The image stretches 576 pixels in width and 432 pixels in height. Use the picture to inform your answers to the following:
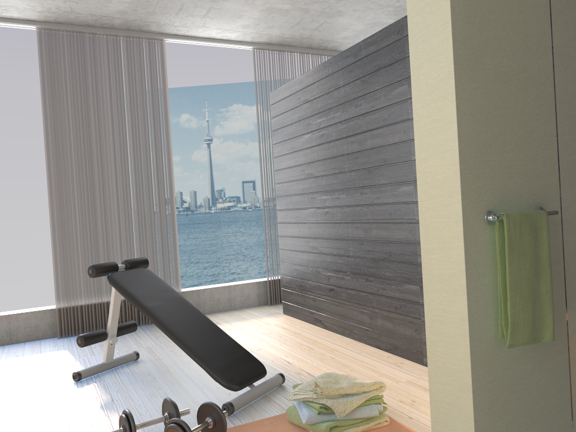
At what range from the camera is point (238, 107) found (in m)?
34.1

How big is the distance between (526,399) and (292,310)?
10.1 ft

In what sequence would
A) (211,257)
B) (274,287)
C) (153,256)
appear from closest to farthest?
(153,256)
(274,287)
(211,257)

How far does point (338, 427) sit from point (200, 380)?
1178mm

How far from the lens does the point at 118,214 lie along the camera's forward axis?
15.2 ft

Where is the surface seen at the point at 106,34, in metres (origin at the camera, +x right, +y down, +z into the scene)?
(-1.68, -1.67, 4.60)

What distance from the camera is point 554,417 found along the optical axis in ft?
5.70

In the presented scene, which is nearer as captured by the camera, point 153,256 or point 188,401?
point 188,401

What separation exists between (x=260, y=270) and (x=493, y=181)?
32983 mm

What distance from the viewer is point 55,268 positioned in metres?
4.38

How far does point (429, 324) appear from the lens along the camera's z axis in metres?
1.72

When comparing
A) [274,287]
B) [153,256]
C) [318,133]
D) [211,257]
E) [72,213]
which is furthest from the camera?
[211,257]

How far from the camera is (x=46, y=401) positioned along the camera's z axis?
9.42 ft

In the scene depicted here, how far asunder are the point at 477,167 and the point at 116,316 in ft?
8.50

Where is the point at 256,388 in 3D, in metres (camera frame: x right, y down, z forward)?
(-0.17, 0.93, 2.69)

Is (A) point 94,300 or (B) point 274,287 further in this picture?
(B) point 274,287

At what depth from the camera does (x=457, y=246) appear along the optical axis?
1.58 m

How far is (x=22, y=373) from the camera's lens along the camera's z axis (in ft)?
11.3

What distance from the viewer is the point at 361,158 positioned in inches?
139

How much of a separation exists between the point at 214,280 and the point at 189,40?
30.5 metres

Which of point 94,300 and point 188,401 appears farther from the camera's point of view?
point 94,300

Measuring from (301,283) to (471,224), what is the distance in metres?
2.99

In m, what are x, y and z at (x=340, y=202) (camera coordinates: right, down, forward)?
(0.40, -0.11, 3.80)
